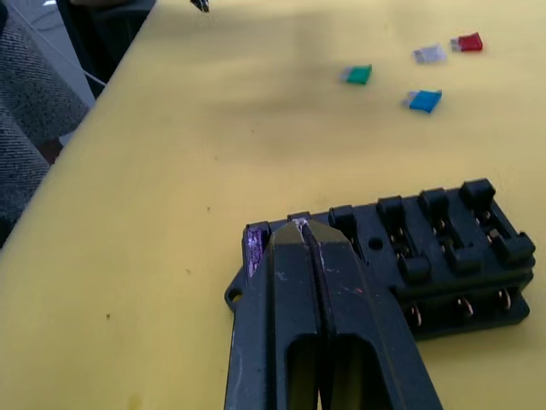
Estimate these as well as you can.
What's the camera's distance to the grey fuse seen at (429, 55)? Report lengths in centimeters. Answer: 23.9 cm
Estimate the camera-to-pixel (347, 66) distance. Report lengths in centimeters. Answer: 24.2 cm
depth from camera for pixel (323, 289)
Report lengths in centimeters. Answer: 6.5 cm
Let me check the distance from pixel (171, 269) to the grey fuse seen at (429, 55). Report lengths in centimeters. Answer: 22.6 cm
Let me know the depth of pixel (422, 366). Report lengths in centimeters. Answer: 5.7 cm
